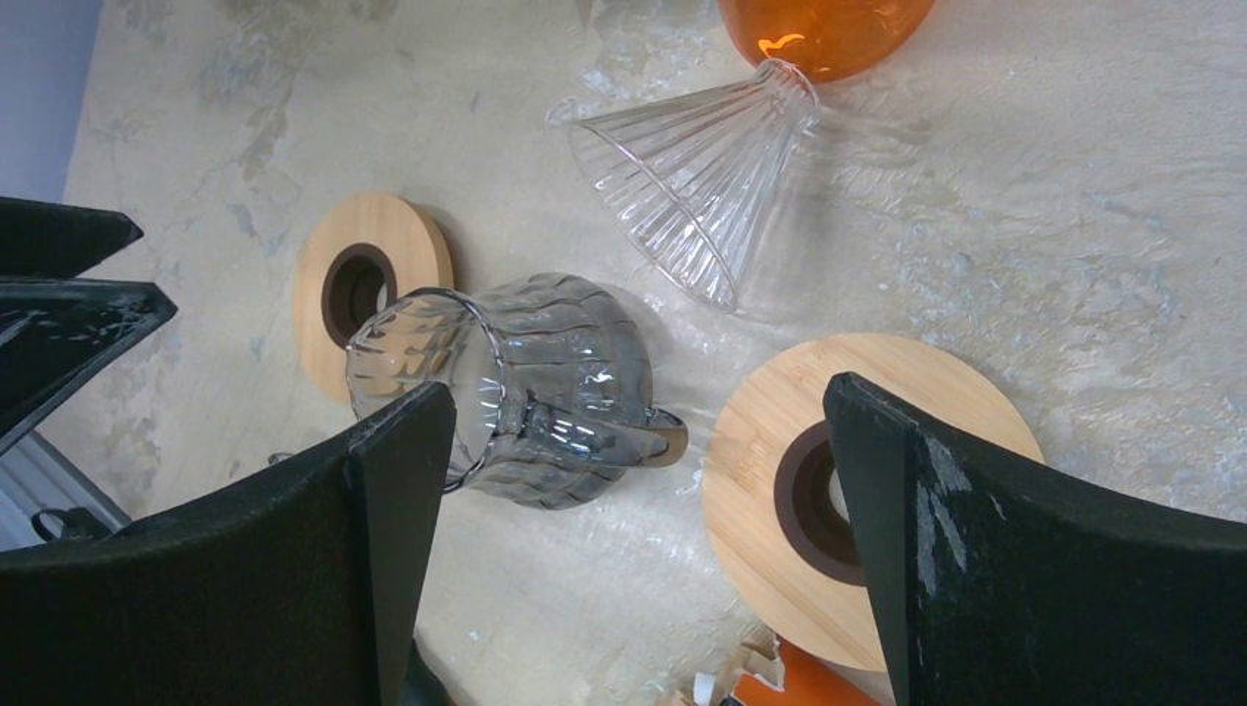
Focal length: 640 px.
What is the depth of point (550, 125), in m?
0.334
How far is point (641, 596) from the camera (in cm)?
29.1
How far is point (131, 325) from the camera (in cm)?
21.3
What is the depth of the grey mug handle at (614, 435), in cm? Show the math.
True size ≈ 6.2 cm
Endpoints: (523, 425), (687, 443)
Apparent size = √((687 - 523)² + (443 - 425)²) = 165 px
Depth = focal length × true size / apparent size = 640 × 6.2 / 165 = 24.0 cm
